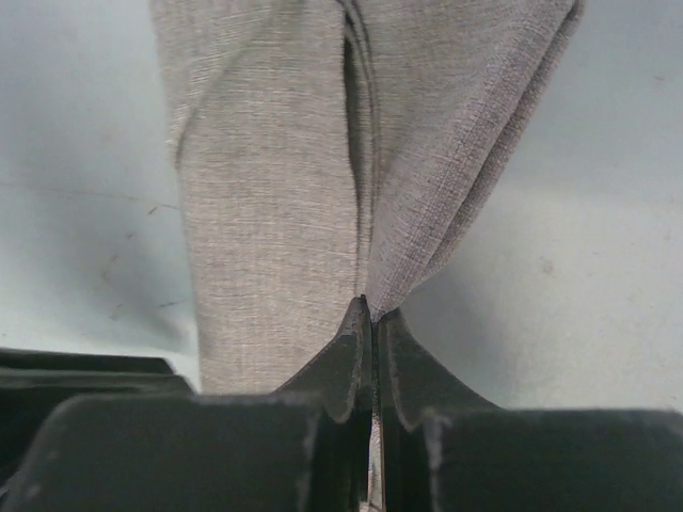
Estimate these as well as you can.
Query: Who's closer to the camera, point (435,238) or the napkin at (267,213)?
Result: point (435,238)
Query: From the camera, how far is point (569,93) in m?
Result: 0.167 m
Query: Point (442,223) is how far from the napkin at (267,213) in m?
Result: 0.112 m
